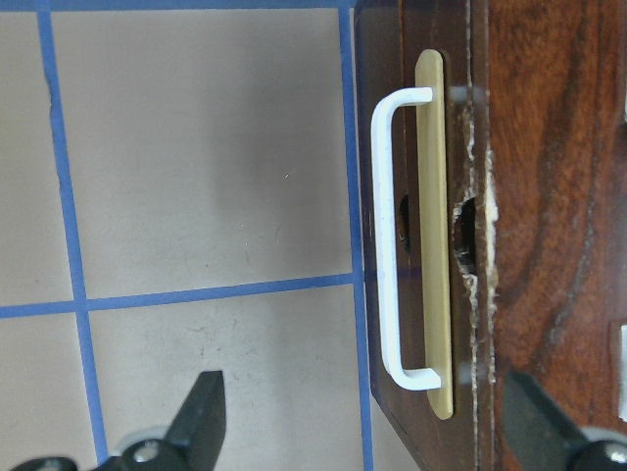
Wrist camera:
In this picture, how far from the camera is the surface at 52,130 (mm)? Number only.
362

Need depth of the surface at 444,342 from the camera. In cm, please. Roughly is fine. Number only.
25

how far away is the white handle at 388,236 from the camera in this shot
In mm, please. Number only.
251

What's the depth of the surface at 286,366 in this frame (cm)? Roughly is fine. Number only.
43

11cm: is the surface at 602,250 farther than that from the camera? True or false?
True.

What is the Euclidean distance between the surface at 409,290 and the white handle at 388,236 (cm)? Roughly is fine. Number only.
6

